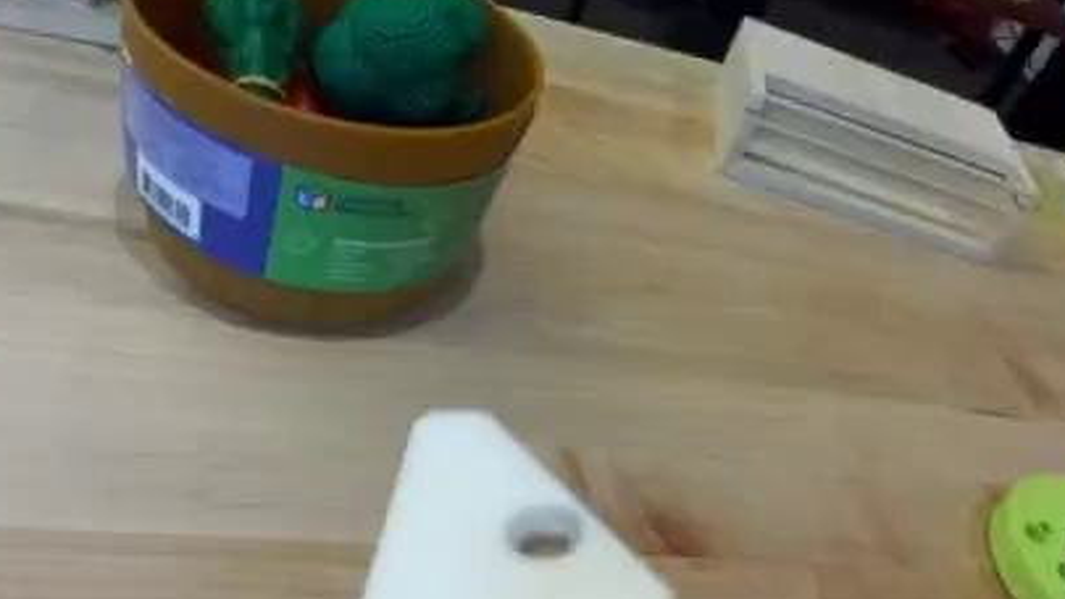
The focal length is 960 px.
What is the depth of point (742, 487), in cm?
37.3
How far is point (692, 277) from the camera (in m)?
0.468
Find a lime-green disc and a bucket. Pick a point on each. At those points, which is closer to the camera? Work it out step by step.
Lime-green disc: at (1063, 516), depth: about 40.1 cm
Bucket: at (316, 208), depth: about 30.5 cm
Depths: 30.5 < 40.1
Answer: bucket
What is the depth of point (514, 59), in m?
0.372
